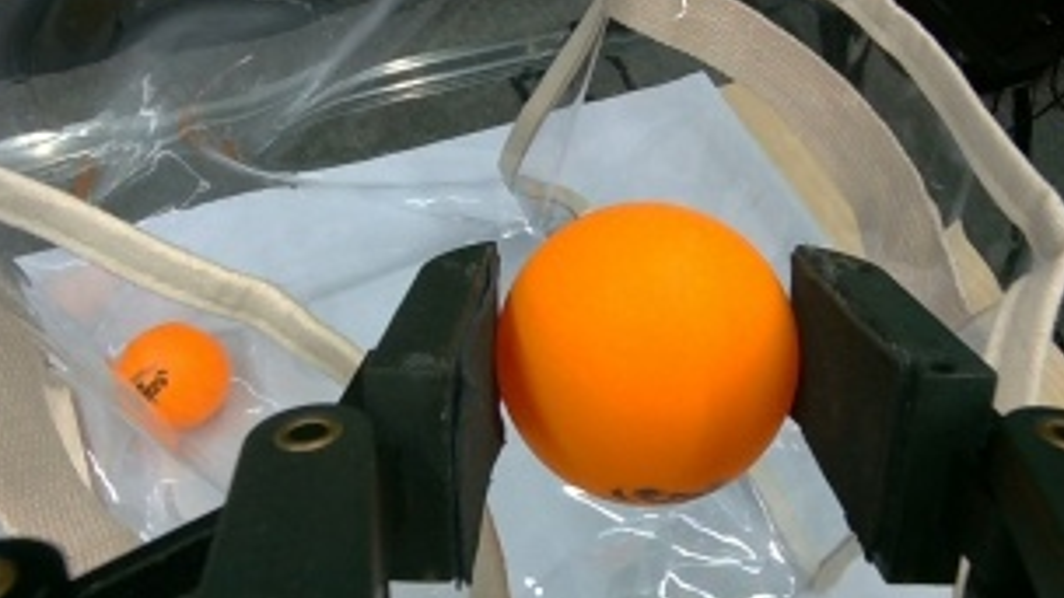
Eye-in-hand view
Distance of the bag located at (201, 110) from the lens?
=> approx. 21.8 cm
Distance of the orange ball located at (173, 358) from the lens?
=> approx. 27.9 cm
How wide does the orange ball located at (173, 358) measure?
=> approx. 3.9 cm
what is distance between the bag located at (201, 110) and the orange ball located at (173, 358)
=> approx. 10.8 cm
